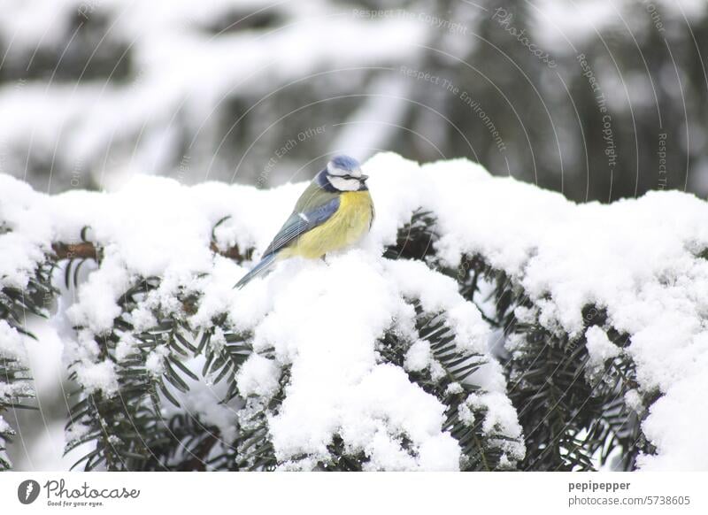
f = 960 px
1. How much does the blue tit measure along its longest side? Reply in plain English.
The span of the blue tit along its longest direction is 4.1 inches.
